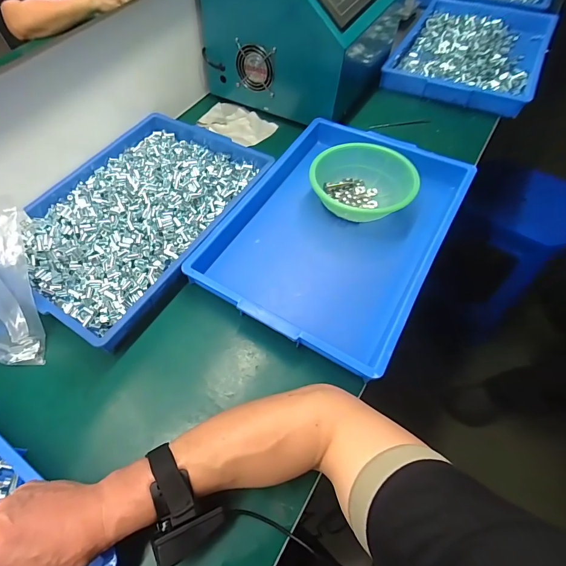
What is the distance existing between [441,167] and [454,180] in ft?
0.094

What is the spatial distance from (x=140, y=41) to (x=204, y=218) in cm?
34.7

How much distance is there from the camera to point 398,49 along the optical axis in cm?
84.9

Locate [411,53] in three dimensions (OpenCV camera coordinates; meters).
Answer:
(0.292, -0.540, 0.887)

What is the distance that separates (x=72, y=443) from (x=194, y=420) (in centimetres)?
14.5

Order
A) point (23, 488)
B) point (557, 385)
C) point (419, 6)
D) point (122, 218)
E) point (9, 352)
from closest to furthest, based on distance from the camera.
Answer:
1. point (23, 488)
2. point (9, 352)
3. point (122, 218)
4. point (419, 6)
5. point (557, 385)

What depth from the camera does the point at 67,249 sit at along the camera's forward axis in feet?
1.591

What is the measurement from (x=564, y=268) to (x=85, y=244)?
3.550 ft

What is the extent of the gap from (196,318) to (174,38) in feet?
1.762

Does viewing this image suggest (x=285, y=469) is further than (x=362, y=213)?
No

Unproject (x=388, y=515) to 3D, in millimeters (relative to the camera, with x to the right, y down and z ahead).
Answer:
(74, 170, 271)

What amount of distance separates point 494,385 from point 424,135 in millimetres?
859

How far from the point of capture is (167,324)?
1.556ft

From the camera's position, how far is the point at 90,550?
270 millimetres

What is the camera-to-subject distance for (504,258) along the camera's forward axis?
112.6 centimetres

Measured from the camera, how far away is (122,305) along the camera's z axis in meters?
0.451

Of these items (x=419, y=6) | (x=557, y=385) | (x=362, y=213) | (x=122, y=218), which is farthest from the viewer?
(x=557, y=385)

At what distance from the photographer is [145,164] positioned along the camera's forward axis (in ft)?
1.973

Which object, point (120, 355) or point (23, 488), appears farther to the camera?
point (120, 355)

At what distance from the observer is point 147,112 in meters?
0.662

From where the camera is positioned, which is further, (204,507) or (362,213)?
(362,213)

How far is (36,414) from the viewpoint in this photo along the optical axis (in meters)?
0.392

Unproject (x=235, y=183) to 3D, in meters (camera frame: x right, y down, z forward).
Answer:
(-0.086, -0.170, 0.597)
